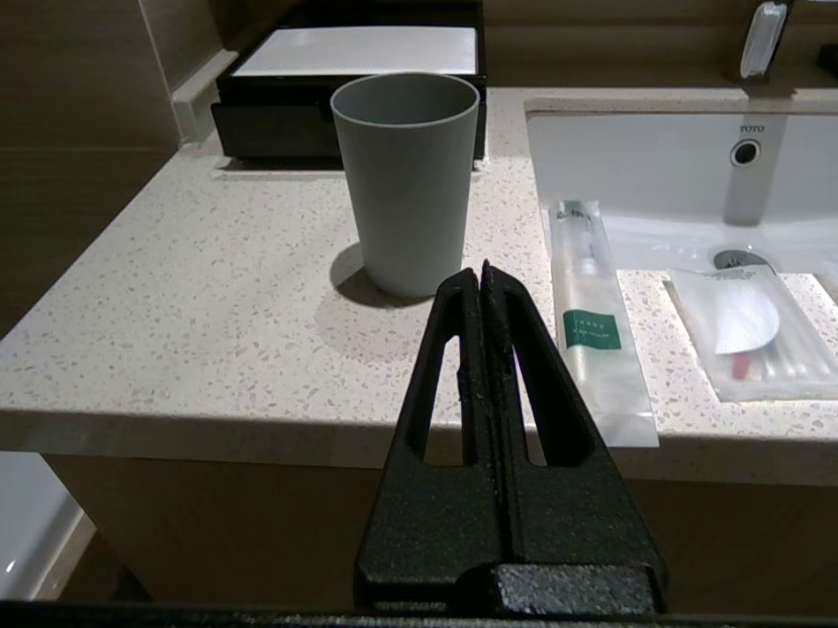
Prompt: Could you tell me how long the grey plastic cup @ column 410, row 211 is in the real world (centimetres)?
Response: Roughly 12.6 centimetres at its longest.

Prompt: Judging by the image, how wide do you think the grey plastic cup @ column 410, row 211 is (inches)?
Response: Something like 2.6 inches.

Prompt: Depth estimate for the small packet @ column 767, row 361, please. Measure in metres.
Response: About 0.297 metres from the camera.

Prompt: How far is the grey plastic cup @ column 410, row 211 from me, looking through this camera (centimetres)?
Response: Estimated at 30.6 centimetres.

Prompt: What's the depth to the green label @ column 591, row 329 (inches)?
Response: Its depth is about 12.1 inches.

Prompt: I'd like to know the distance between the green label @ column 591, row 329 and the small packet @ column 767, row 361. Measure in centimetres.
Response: Around 9.1 centimetres, point to point.

